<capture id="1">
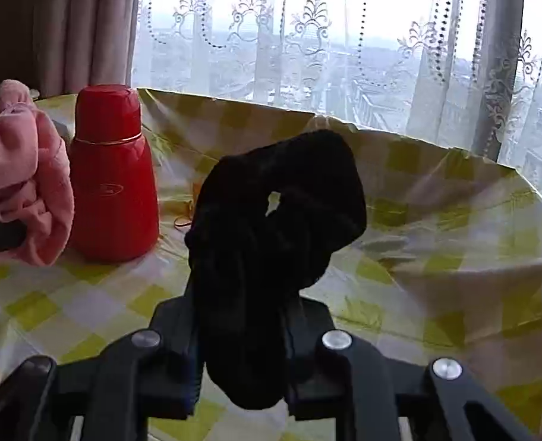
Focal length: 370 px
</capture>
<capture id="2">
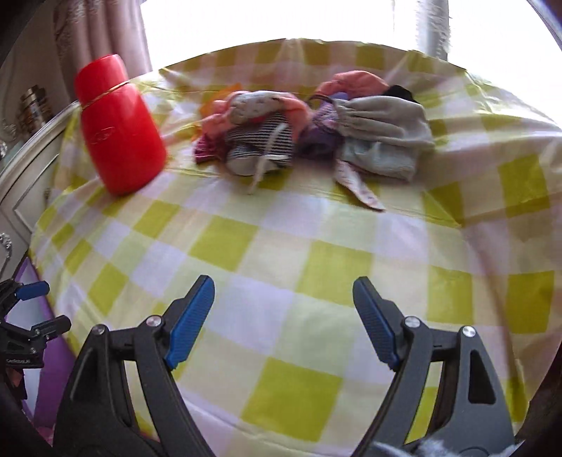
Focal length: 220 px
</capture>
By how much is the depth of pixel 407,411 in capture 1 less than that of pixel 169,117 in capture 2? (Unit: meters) 0.325 meters
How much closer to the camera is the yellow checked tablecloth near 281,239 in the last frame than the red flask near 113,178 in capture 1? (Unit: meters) 0.227 meters
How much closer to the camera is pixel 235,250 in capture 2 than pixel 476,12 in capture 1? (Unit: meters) 0.286 meters
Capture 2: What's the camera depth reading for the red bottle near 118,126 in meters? 0.222 meters
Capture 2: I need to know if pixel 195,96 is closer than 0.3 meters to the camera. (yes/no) No
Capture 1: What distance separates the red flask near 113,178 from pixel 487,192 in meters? 0.574 meters
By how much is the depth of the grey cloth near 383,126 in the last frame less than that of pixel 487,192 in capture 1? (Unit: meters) 0.312 meters
